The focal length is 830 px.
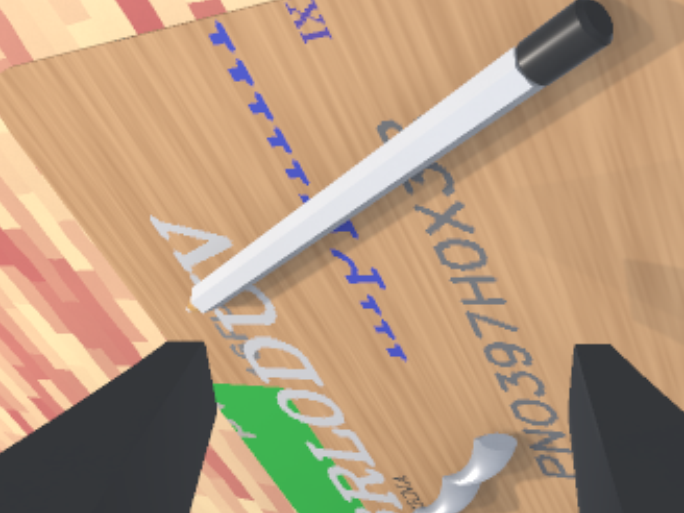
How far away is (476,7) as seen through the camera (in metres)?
0.131

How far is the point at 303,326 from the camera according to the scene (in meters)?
0.216

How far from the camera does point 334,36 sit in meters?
0.149

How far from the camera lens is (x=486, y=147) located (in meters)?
0.149

